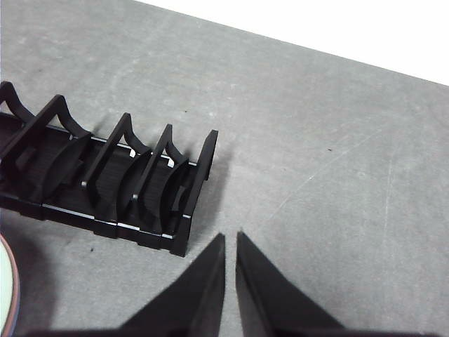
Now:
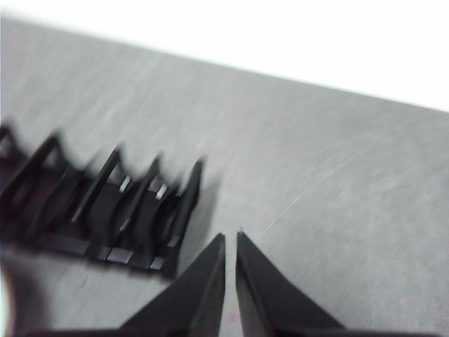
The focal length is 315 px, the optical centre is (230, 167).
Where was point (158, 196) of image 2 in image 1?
[170, 164]
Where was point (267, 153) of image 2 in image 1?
[283, 126]
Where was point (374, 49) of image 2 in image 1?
[401, 21]
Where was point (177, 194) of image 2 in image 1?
[189, 163]
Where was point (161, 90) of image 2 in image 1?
[173, 52]
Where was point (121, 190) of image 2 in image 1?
[132, 155]
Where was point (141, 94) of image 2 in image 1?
[151, 56]
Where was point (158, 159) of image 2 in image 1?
[170, 125]
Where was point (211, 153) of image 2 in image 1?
[224, 123]
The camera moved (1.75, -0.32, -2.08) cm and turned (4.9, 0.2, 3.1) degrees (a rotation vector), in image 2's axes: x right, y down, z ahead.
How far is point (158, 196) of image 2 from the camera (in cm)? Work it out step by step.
Match in image 1: (170, 164)
Lens distortion: small
With the camera's turn undone = (170, 164) rotated by (-4.9, -0.2, -3.1) degrees = (169, 194)
Shift in x = 169 - 158 = 11 px
Pixels from centre = 169 - 230 = -61 px
Depth = (focal length * move right - pixels from centre * move ahead) / shift = (315 * 1.75 - (-61) * (-2.08)) / 11 = (551.25 - 126.88) / 11 = 424.37 / 11 = 38.6 cm
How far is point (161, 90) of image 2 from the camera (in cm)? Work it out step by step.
Match in image 1: (173, 52)
Lens distortion: small
With the camera's turn undone = (173, 52) rotated by (-4.9, -0.2, -3.1) degrees = (168, 85)
Shift in x = 168 - 161 = 7 px, too small to triangulate
Depth by eye ≈ 60.6 cm
